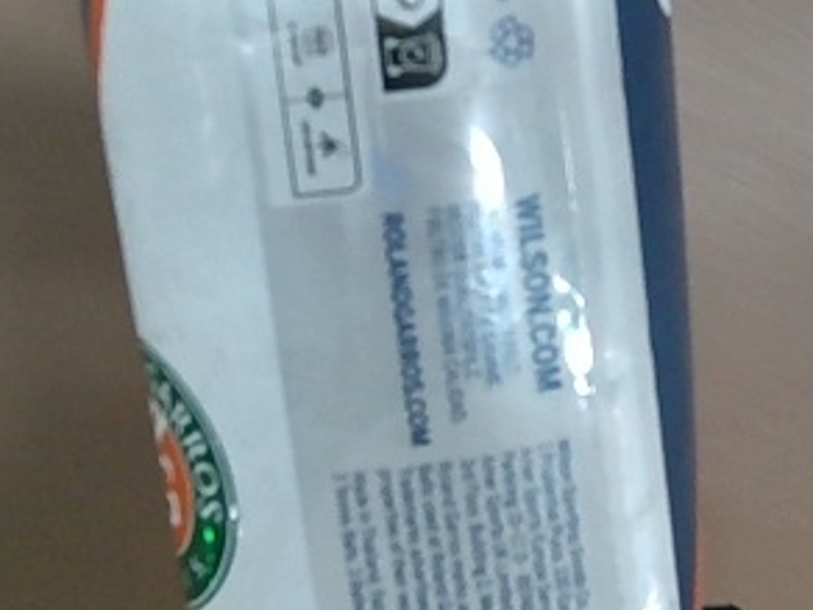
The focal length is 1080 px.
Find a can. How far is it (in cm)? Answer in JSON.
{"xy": [413, 201], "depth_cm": 10.3}
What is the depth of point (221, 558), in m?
0.110
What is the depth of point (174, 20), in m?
0.100
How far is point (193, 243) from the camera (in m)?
0.104
